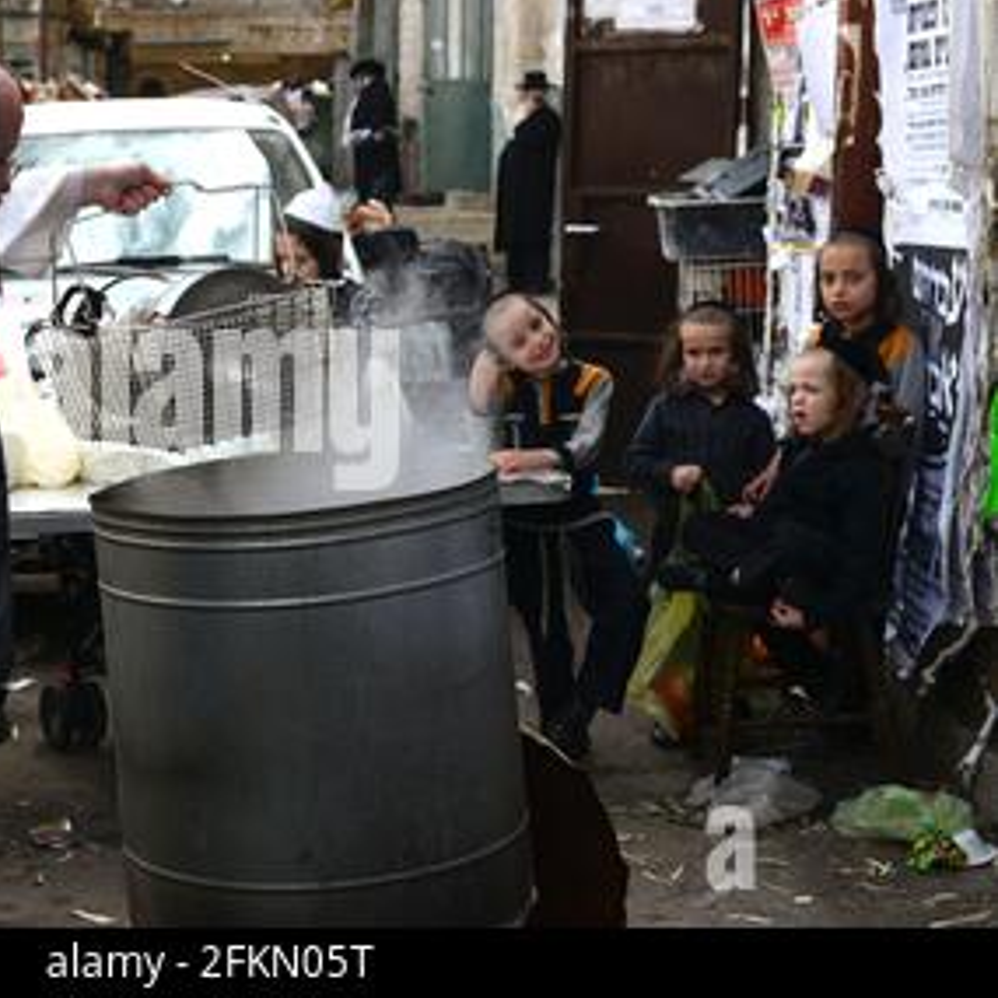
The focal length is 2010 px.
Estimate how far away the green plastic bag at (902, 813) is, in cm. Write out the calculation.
Endpoints: (834, 808), (974, 821)
Real size ≈ 37.3 cm
Size in pixels = √((974 - 834)² + (821 - 808)²) = 141 px
Distance from the camera = focal length · real size / size in pixels = 2010 · 37.3 / 141 = 531.7 cm
